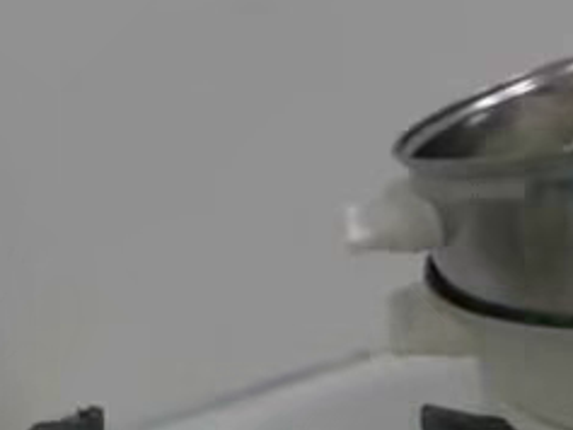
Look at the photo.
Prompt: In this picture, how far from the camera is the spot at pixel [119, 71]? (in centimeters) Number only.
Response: 69.0

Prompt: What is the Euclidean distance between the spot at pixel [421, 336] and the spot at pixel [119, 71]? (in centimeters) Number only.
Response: 39.6

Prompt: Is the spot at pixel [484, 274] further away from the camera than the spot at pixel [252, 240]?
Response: no

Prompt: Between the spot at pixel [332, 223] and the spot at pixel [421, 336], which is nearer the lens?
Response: spot at pixel [421, 336]

